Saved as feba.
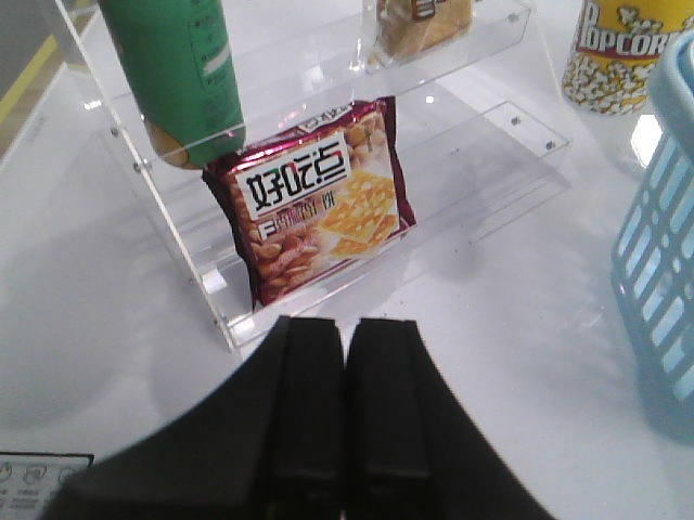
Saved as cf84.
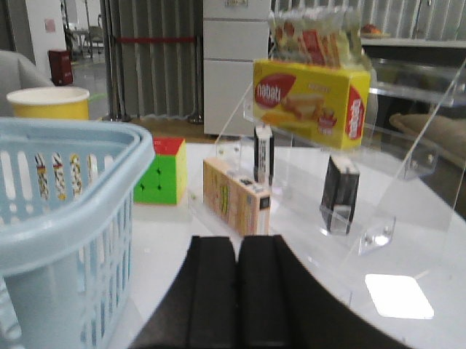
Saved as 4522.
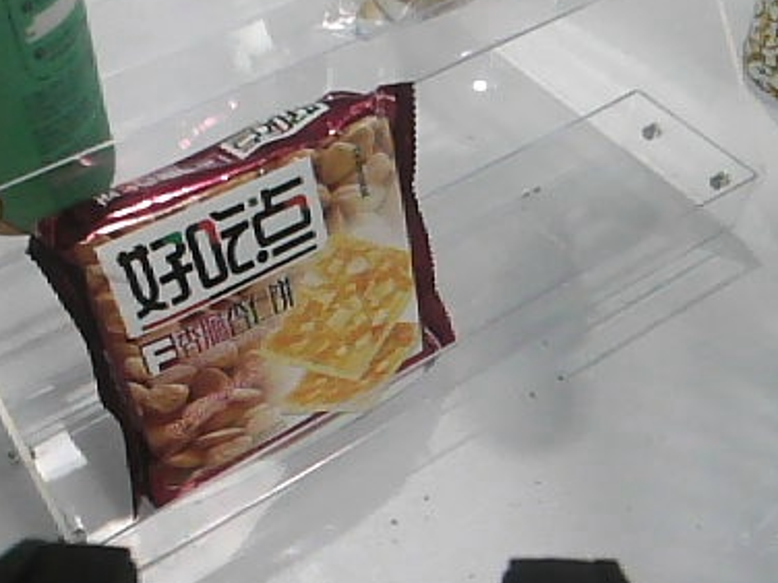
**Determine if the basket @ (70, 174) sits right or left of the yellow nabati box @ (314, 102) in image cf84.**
left

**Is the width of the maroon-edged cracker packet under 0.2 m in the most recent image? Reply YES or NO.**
YES

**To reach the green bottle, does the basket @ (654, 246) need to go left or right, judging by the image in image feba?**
left

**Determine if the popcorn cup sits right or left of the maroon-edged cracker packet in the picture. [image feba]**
right

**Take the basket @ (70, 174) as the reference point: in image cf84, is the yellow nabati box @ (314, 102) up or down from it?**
up

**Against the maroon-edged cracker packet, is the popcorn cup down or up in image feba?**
up

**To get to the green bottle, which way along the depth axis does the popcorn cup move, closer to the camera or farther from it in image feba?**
closer

